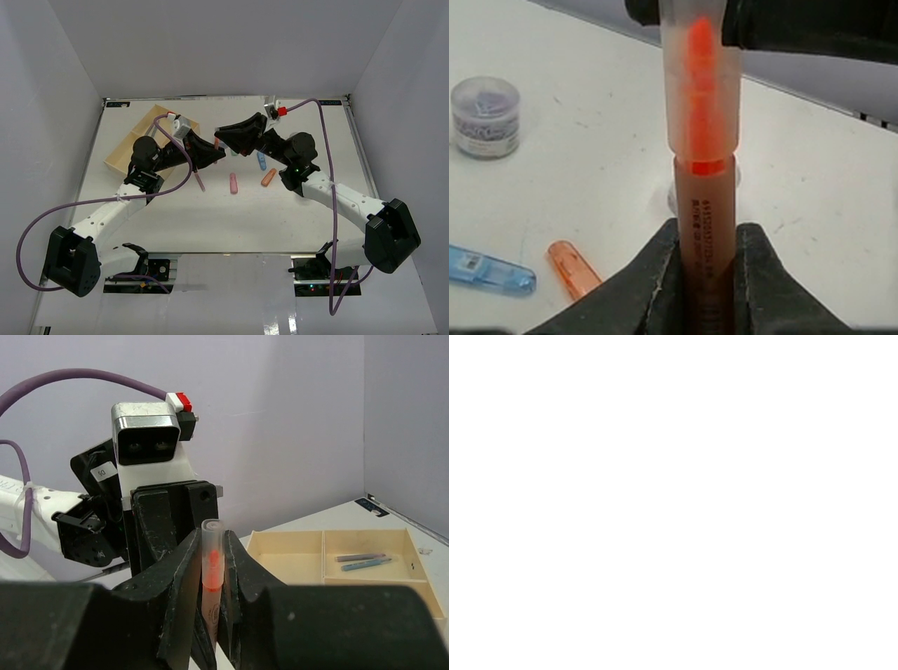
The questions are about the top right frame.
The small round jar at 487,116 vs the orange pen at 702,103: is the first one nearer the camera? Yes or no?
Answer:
no
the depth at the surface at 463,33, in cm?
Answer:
70.0 cm
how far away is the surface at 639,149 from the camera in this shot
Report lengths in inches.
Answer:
24.3 in
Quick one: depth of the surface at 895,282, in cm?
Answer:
54.8 cm
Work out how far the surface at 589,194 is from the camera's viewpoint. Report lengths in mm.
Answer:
559 mm
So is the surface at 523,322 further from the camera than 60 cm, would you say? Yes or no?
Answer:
no
